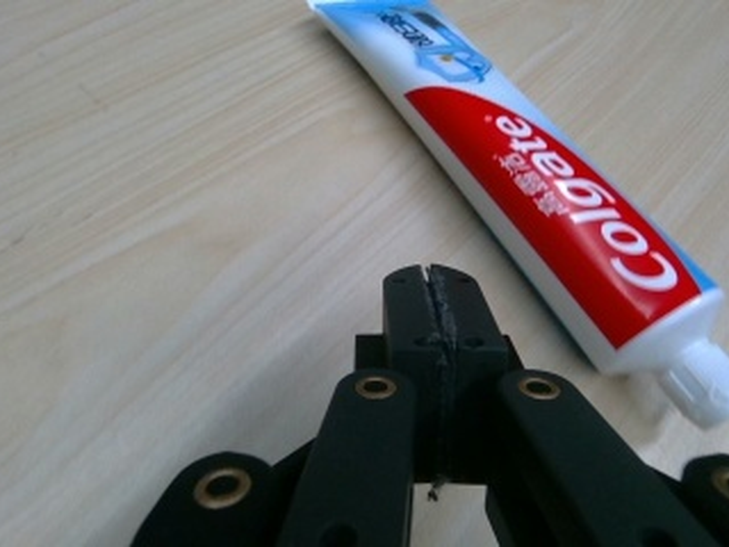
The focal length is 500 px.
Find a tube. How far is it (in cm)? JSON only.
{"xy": [536, 190], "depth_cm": 14.4}
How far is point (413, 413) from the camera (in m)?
0.064
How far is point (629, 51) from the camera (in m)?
0.232
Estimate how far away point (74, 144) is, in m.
0.173
